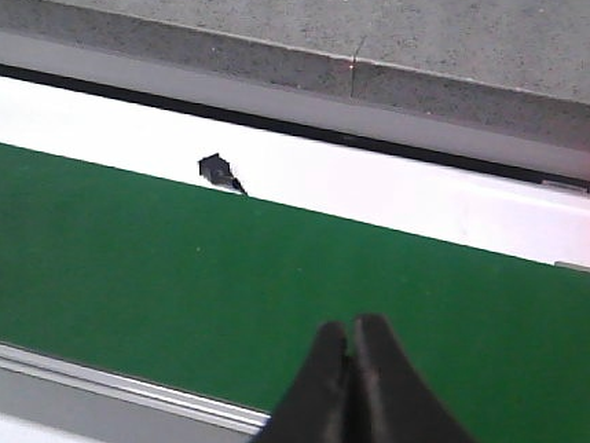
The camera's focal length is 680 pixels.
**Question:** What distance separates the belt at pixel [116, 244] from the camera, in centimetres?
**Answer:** The distance from the camera to the belt at pixel [116, 244] is 42.0 centimetres.

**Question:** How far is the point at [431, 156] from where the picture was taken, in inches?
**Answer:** Relative to the camera, the point at [431, 156] sits at a depth of 23.9 inches.

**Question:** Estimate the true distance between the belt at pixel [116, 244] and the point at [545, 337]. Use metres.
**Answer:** Measured point to point, the belt at pixel [116, 244] and the point at [545, 337] are 0.257 metres apart.

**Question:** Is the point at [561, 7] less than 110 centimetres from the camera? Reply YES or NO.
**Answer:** YES.

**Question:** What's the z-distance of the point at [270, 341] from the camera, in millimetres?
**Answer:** From where the picture was taken, the point at [270, 341] is about 369 millimetres away.

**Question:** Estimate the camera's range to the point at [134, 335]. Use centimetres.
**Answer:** From where the picture was taken, the point at [134, 335] is about 37.1 centimetres away.

